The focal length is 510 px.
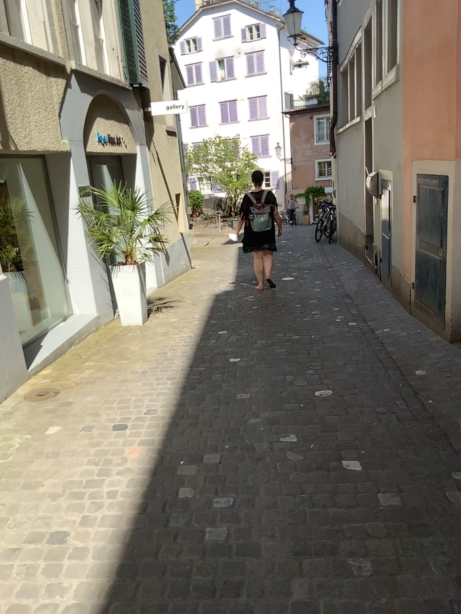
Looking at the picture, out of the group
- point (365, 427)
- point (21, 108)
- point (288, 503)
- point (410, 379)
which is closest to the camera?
point (288, 503)

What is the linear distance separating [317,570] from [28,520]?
130 centimetres

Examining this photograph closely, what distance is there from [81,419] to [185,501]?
3.95 ft

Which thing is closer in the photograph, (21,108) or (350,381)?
(350,381)

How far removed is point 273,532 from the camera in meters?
2.14

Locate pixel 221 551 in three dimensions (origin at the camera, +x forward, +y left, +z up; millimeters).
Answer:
(2051, 42, -991)

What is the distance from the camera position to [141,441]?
117 inches

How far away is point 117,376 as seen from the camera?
4070 mm

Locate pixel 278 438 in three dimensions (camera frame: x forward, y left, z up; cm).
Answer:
(292, -27, -77)

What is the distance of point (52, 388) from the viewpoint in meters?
3.93

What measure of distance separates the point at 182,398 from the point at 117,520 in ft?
4.41

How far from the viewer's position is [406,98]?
438cm

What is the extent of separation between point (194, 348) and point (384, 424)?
215 cm

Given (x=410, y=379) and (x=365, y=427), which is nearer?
(x=365, y=427)

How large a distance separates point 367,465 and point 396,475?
0.50 feet

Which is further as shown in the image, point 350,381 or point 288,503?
point 350,381

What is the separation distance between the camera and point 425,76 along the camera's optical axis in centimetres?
407

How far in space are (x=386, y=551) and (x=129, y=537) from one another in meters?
1.05

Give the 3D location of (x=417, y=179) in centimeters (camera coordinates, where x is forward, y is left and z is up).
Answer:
(459, -167, 113)

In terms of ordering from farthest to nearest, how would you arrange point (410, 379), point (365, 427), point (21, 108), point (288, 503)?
point (21, 108) → point (410, 379) → point (365, 427) → point (288, 503)

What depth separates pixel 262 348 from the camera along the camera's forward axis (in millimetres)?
4641

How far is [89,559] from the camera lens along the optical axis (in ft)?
6.71

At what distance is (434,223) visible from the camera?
13.9ft
